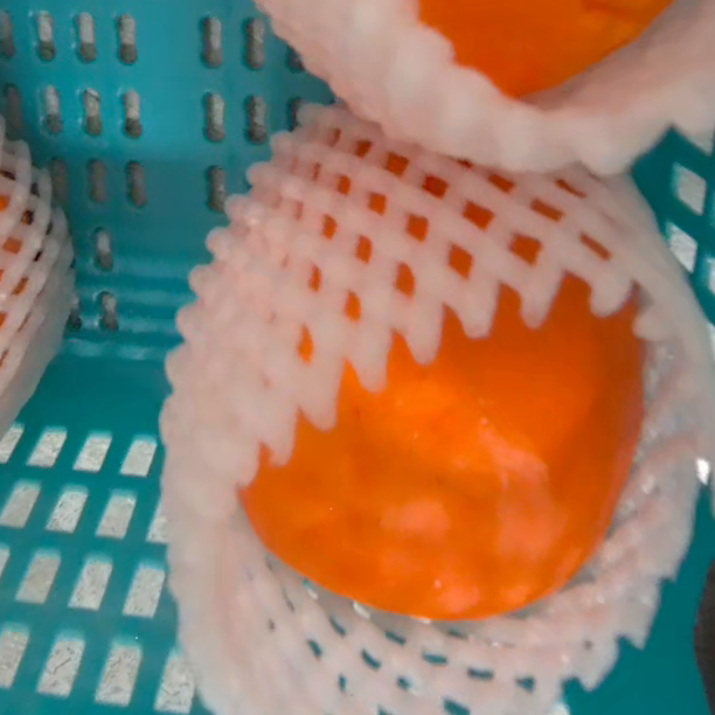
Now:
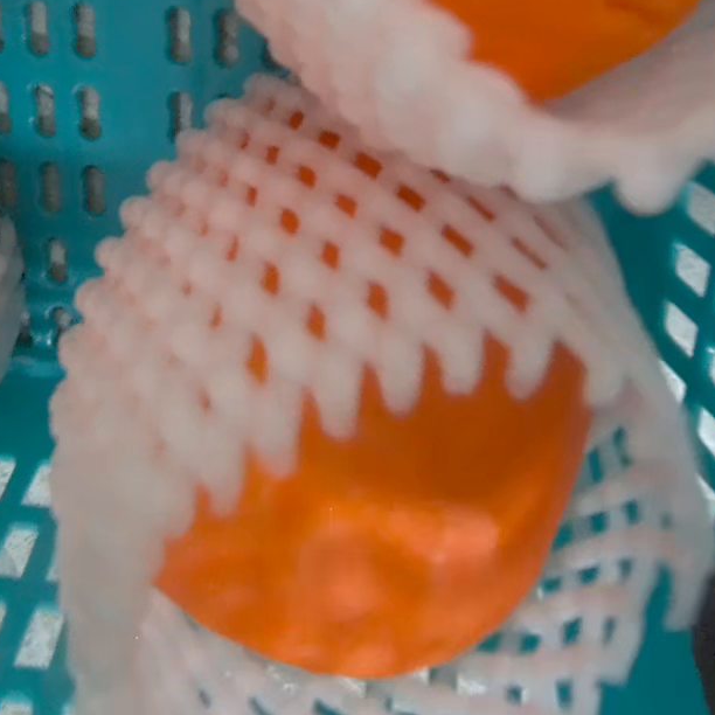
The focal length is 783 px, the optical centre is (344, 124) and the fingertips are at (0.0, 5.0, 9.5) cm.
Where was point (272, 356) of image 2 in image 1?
[316, 337]
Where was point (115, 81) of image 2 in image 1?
[154, 84]
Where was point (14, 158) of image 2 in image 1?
[65, 155]
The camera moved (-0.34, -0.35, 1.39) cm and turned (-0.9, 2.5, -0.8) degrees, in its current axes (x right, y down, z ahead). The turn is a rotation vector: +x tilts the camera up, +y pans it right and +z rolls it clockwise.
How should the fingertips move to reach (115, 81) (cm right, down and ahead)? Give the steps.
Same point in image 1: (154, 84)
Lens distortion: small
With the camera's turn undone = (154, 84) rotated by (0.9, -2.5, 0.8) degrees = (118, 68)
Parallax in y = 68 - 81 = -13 px
Pixels from centre = 68 - 124 = -56 px
Depth = (focal length · move down - pixels from centre · move ahead) / parallax = (783 · (-0.35) - (-56) · 1.39) / (-13) = (-274.05 - (-77.84)) / (-13) = -196.21 / (-13) = 15.1 cm
Right of the camera = (x - centre x) · depth / focal length = (115 - 344) · 15.1 / 783 = -4.4 cm
Down from the camera = (y - centre y) · depth / focal length = (81 - 124) · 15.1 / 783 = -0.8 cm
From the fingertips = (right, down, depth) - fingertips = (-4.4, -0.8, 15.1) - (0.0, 5.0, 9.5) = (-4.4, -5.8, 5.6) cm
Would closing now pinch that exact spot? no
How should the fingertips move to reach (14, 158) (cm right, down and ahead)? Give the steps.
Same point in image 1: (65, 155)
Lens distortion: small
With the camera's turn undone = (65, 155) rotated by (0.9, -2.5, 0.8) degrees = (26, 139)
Parallax in y = 139 - 158 = -19 px
Pixels from centre = 139 - 124 = 15 px
Depth = (focal length · move down - pixels from centre · move ahead) / parallax = (783 · (-0.35) - 15 · 1.39) / (-19) = (-274.05 - 20.85) / (-19) = -294.9 / (-19) = 15.5 cm
Right of the camera = (x - centre x) · depth / focal length = (14 - 344) · 15.5 / 783 = -6.5 cm
Down from the camera = (y - centre y) · depth / focal length = (158 - 124) · 15.5 / 783 = 0.7 cm
From the fingertips = (right, down, depth) - fingertips = (-6.5, 0.7, 15.5) - (0.0, 5.0, 9.5) = (-6.5, -4.3, 6.0) cm
Would closing now pinch that exact spot? no
